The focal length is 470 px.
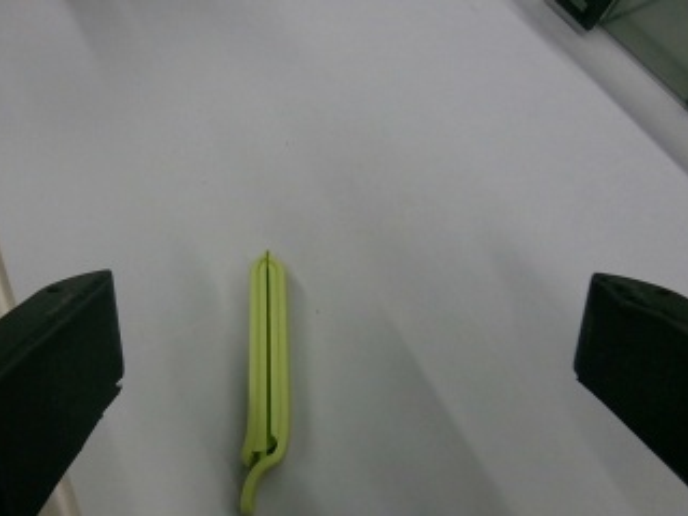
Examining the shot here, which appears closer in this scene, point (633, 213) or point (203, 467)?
point (203, 467)

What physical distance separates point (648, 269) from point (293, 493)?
0.127m

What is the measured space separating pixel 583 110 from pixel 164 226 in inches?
6.11

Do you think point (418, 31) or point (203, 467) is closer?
point (203, 467)

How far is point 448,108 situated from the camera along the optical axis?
0.174 metres

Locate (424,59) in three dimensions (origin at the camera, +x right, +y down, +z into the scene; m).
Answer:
(0.031, -0.077, 0.183)

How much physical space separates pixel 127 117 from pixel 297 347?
0.105 meters

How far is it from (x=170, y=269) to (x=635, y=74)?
185mm

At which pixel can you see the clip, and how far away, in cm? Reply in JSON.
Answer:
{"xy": [267, 364], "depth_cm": 12.3}

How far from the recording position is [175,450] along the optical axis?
123 mm

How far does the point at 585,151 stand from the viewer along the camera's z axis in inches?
6.70

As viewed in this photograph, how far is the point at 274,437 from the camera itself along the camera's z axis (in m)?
0.116

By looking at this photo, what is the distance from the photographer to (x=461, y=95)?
0.581 ft

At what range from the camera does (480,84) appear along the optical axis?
17.9 cm

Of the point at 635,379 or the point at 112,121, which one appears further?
the point at 112,121

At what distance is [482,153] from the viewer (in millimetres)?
167

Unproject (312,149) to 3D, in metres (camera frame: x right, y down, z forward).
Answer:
(-0.011, -0.038, 0.163)

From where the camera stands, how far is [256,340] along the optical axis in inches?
4.86
